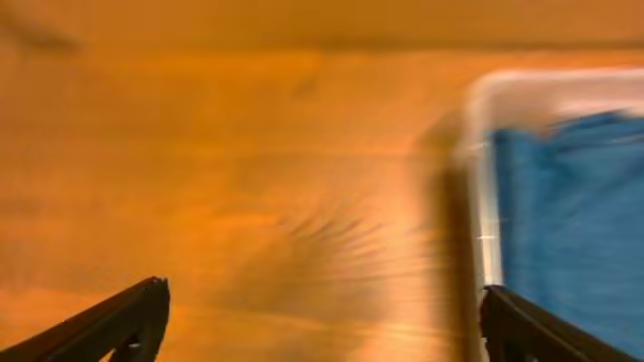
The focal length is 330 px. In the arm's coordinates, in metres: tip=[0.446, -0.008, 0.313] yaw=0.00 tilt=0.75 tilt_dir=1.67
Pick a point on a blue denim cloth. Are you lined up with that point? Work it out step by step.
Blue denim cloth: pixel (571, 172)
Spot straight below the gripper: (345, 283)
Gap right in the picture ~ 0.209 m
Gap up in the picture ~ 0.100 m
Picture right, in the arm's axes = (cos(yaw), sin(yaw)) = (cos(0.00), sin(0.00)) = (1.000, 0.000)
Picture up, in the arm's axes = (-sin(yaw), cos(yaw)) = (0.000, 1.000)
Move = gap right * picture right + gap up * picture up = 0.209 * (1.000, 0.000) + 0.100 * (0.000, 1.000) = (0.209, 0.100) m
New position = tip + move = (0.446, -0.008) + (0.209, 0.100) = (0.655, 0.092) m
Length of the move = sqrt(0.209**2 + 0.100**2) = 0.232 m
Lined up (within 0.02 m)? 0.232 >= 0.02, so no
